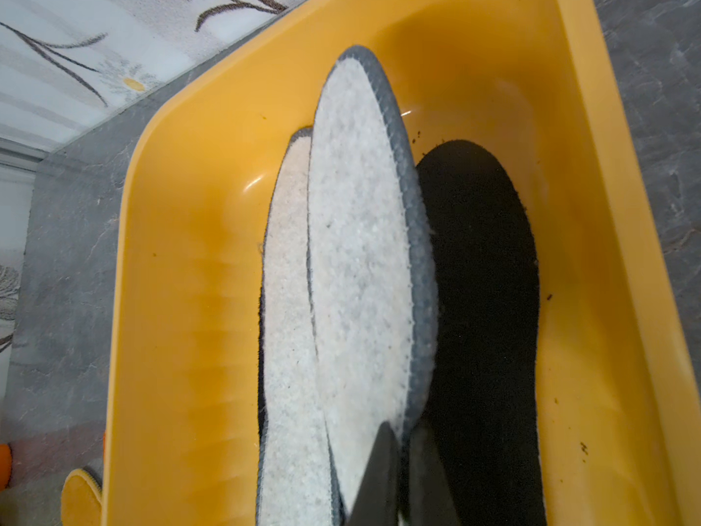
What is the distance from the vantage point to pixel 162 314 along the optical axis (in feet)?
0.724

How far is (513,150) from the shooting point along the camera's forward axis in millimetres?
146

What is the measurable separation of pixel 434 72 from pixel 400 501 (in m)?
0.163

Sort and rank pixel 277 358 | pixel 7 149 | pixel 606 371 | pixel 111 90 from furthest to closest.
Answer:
pixel 7 149 > pixel 111 90 > pixel 277 358 > pixel 606 371

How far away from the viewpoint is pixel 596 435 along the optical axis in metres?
0.118

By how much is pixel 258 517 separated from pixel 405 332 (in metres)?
0.170

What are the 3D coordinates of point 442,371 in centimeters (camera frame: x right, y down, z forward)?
(4.5, 4.7, 15.2)

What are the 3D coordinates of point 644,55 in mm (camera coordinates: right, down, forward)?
(126, -83, 123)

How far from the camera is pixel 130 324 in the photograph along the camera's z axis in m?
0.210

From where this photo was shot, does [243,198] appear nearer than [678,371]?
No

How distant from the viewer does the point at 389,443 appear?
0.085m

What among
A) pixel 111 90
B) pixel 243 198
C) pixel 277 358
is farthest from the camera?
pixel 111 90

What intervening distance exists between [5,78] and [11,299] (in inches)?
12.45

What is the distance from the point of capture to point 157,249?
0.735ft

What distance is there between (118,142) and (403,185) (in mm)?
453

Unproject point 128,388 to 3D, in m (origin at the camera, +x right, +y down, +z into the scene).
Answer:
(-0.119, 0.064, 0.204)

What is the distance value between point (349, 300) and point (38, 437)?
531 millimetres

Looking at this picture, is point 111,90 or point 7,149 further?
point 7,149

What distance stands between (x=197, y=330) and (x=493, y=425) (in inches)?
7.34

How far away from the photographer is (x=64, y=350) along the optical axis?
446 millimetres

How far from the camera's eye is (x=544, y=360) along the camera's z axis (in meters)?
0.132

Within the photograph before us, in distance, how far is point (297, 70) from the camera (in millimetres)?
168

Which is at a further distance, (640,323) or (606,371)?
(606,371)
